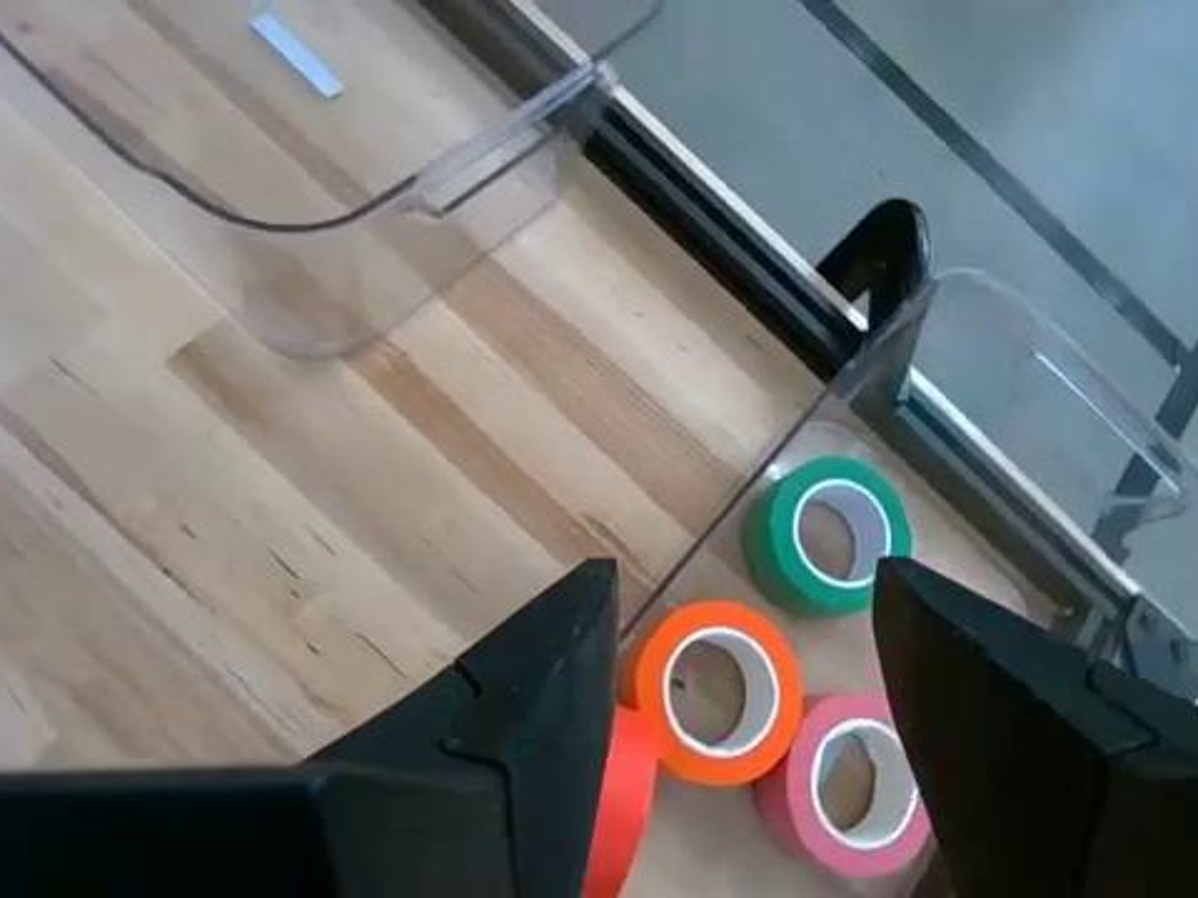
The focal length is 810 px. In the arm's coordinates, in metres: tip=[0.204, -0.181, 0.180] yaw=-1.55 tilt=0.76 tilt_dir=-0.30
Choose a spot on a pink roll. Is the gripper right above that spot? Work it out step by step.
Pink roll: at (852, 779)
Where the gripper would land: (549, 686)
Gap right in the picture ≈ 0.113 m
Gap up in the picture ≈ -0.030 m
Picture right, in the arm's axes = (cos(yaw), sin(yaw)) = (cos(-1.55), sin(-1.55)) = (0.021, -1.000)
Picture up, in the arm's axes = (-sin(yaw), cos(yaw)) = (1.000, 0.021)
Move = gap right × picture right + gap up × picture up = 0.113 × (0.021, -1.000) + (-0.030) × (1.000, 0.021) = (-0.028, -0.114) m
New position = tip + move = (0.204, -0.181) + (-0.028, -0.114) = (0.176, -0.295) m
Distance to move = √((-0.028)² + (-0.114)²) = 0.117 m
Lined up (within 0.02 m)? 0.117 ≥ 0.02, so no
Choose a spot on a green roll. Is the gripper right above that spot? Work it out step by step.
Green roll: at (837, 530)
Where the gripper would land: (549, 686)
Gap right in the picture ≈ 0.107 m
Gap up in the picture ≈ 0.062 m
Picture right, in the arm's axes = (cos(yaw), sin(yaw)) = (cos(-1.55), sin(-1.55)) = (0.021, -1.000)
Picture up, in the arm's axes = (-sin(yaw), cos(yaw)) = (1.000, 0.021)
Move = gap right × picture right + gap up × picture up = 0.107 × (0.021, -1.000) + 0.062 × (1.000, 0.021) = (0.064, -0.106) m
New position = tip + move = (0.204, -0.181) + (0.064, -0.106) = (0.268, -0.287) m
Distance to move = √(0.064² + (-0.106)²) = 0.124 m
Lined up (within 0.02 m)? 0.124 ≥ 0.02, so no
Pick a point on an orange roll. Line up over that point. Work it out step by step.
Orange roll: at (717, 694)
Where the gripper would land: (549, 686)
Gap right in the picture ≈ 0.061 m
Gap up in the picture ≈ -0.001 m
Picture right, in the arm's axes = (cos(yaw), sin(yaw)) = (cos(-1.55), sin(-1.55)) = (0.021, -1.000)
Picture up, in the arm's axes = (-sin(yaw), cos(yaw)) = (1.000, 0.021)
Move = gap right × picture right + gap up × picture up = 0.061 × (0.021, -1.000) + (-0.001) × (1.000, 0.021) = (0.000, -0.061) m
New position = tip + move = (0.204, -0.181) + (0.000, -0.061) = (0.204, -0.242) m
Distance to move = √(0.000² + (-0.061)²) = 0.061 m
Lined up already (within 0.02 m)? 0.061 ≥ 0.02, so no
